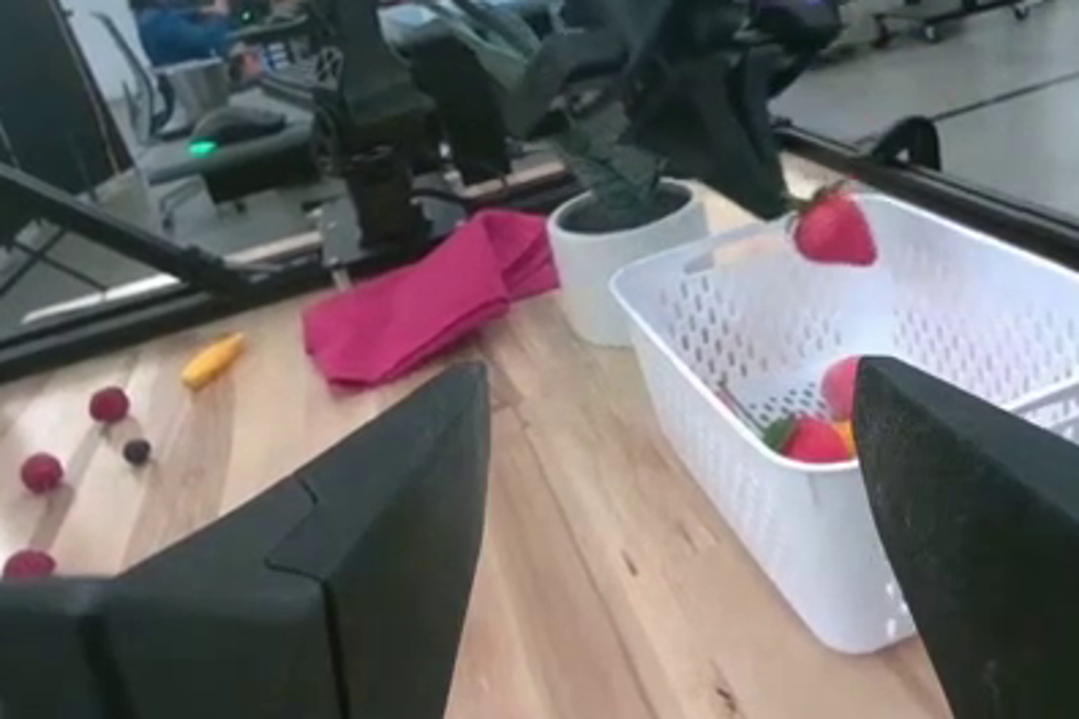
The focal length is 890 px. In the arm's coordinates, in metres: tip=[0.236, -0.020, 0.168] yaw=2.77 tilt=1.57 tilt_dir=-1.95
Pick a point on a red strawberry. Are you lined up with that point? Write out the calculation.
Red strawberry: pixel (832, 232)
Spot straight below the gripper: below the picture
Gap right in the picture ≈ 0.080 m
Gap up in the picture ≈ 0.254 m
Picture right, in the arm's axes = (cos(yaw), sin(yaw)) = (cos(2.77), sin(2.77)) = (-0.932, 0.363)
Picture up, in the arm's axes = (-sin(yaw), cos(yaw)) = (-0.363, -0.932)
Move = gap right × picture right + gap up × picture up = 0.080 × (-0.932, 0.363) + 0.254 × (-0.363, -0.932) = (-0.167, -0.208) m
Target = tip + move = (0.236, -0.020) + (-0.167, -0.208) = (0.069, -0.228) m
Length of the move = √((-0.167)² + (-0.208)²) = 0.267 m
Lined up (within 0.02 m)? 0.267 ≥ 0.02, so no
